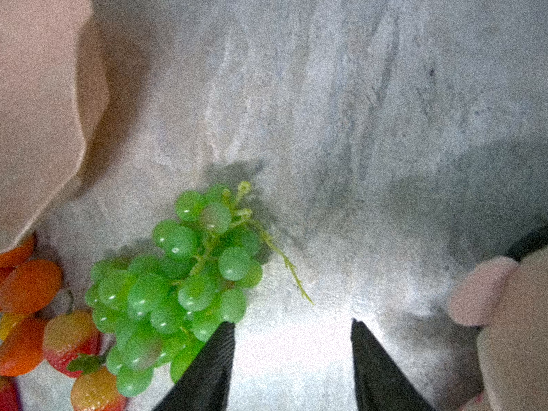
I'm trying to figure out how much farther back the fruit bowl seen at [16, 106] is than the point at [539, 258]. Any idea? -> 16.9 centimeters
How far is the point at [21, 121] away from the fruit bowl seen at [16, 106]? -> 1.4 centimeters
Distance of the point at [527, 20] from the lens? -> 11.1 centimeters
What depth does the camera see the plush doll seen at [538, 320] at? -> 6.7 centimeters
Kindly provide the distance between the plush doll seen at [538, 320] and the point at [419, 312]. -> 7.3 centimeters
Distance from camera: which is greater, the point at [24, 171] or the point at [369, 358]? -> the point at [24, 171]
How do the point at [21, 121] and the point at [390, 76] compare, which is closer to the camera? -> the point at [390, 76]
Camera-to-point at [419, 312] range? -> 13.4 centimeters
